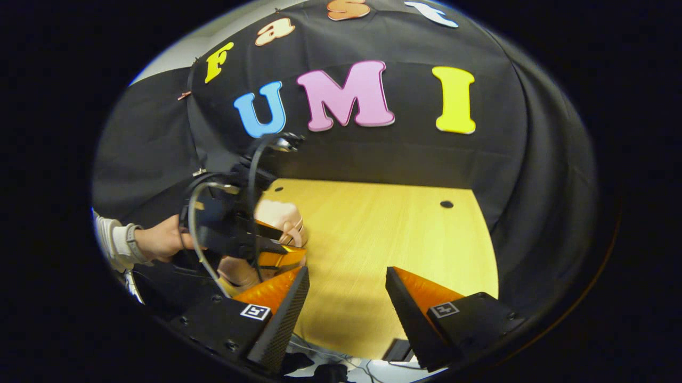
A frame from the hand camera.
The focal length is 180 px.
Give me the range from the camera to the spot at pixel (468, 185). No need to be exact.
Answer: 0.61 meters
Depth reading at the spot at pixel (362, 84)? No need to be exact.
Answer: 0.48 meters
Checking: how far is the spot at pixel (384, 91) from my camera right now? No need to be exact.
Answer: 0.48 meters
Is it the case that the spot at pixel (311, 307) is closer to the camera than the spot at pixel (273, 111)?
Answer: yes
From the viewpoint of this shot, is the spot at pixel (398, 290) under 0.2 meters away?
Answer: yes
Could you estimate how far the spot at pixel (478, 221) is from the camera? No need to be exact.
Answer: 0.45 meters
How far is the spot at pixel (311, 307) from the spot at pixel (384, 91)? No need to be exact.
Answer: 0.77 meters
